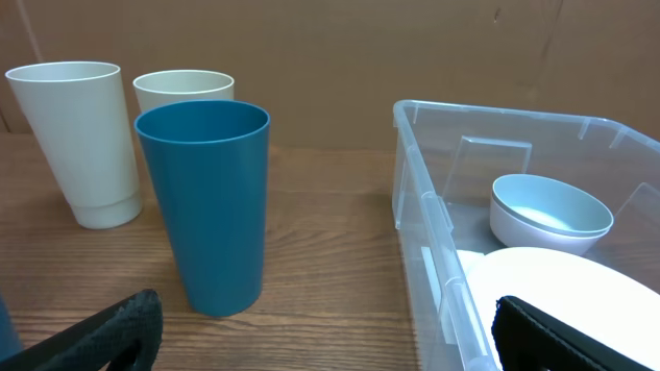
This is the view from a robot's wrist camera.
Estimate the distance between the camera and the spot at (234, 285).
0.275 m from the camera.
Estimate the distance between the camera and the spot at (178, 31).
0.521 m from the camera.
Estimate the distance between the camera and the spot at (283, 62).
0.549 m from the camera.
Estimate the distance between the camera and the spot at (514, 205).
0.423 m from the camera.
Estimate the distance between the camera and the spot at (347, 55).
0.547 m from the camera.
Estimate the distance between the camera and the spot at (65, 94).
0.293 m from the camera.
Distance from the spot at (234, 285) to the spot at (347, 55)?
Roughly 0.412 m in a straight line.
